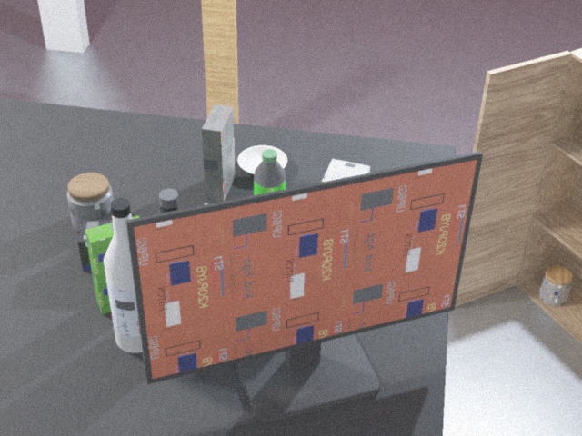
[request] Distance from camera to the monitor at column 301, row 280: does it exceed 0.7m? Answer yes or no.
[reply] Yes
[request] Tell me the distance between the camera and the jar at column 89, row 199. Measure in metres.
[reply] Close to 1.77m.
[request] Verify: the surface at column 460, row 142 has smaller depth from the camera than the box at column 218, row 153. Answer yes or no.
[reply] No
